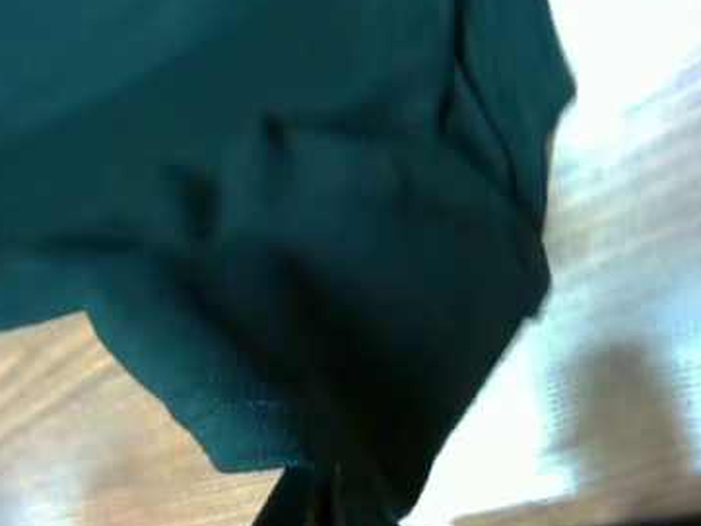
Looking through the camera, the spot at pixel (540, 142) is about 288 millimeters away.
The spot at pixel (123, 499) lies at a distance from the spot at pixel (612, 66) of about 419 millimeters.
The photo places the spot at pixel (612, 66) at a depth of 274 millimeters.
